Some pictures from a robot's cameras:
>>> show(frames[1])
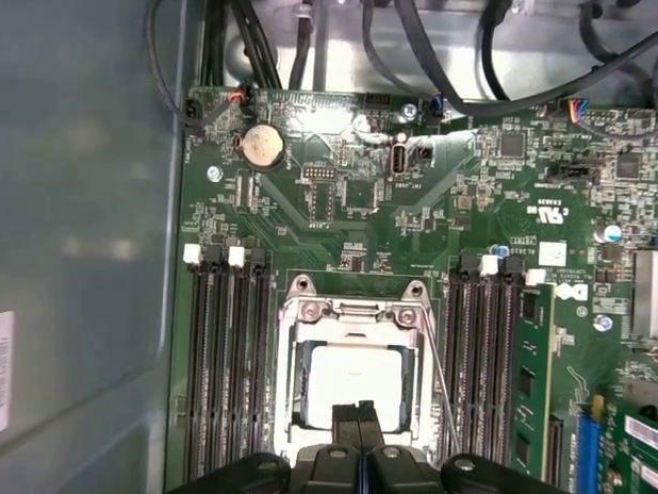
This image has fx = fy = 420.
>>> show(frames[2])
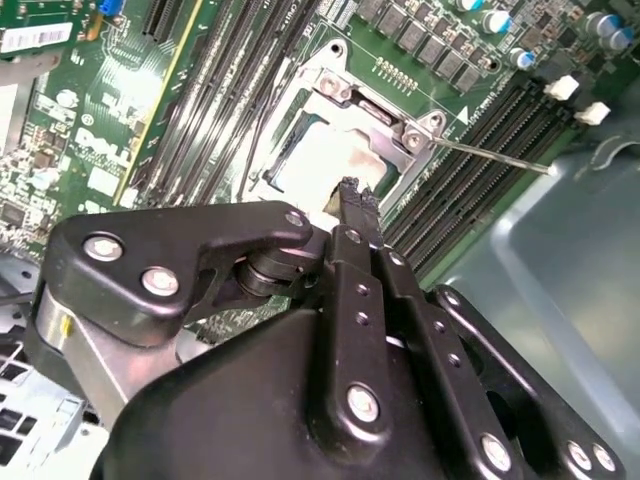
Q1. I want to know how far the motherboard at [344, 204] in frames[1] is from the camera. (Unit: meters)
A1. Approximately 0.208 m.

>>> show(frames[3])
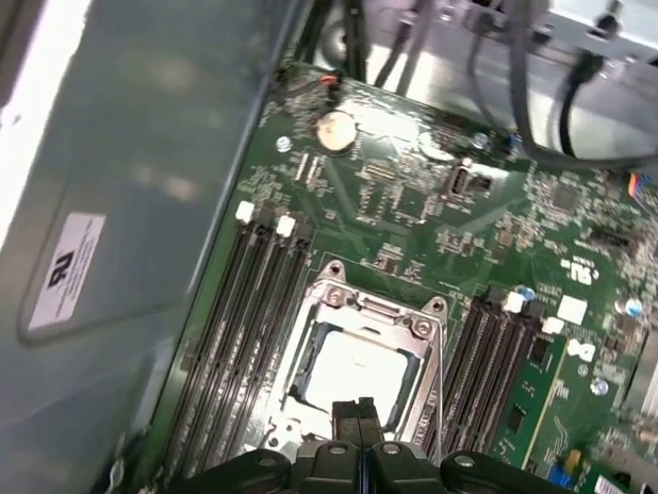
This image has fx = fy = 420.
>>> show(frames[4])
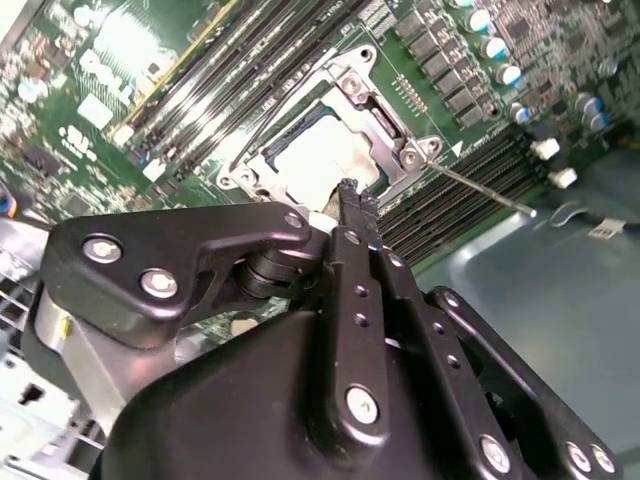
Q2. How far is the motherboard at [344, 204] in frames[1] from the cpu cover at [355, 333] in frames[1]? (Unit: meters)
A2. That's roughly 0.062 m.

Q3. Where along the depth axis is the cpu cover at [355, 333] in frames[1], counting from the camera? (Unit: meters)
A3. Around 0.199 m.

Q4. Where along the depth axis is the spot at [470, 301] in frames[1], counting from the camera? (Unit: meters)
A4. I'd estimate 0.203 m.

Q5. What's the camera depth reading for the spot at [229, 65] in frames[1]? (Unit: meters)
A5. Looks like 0.227 m.

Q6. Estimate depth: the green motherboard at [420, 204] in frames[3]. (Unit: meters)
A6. Around 0.217 m.

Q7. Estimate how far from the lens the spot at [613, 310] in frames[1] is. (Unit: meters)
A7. Somewhere near 0.205 m.

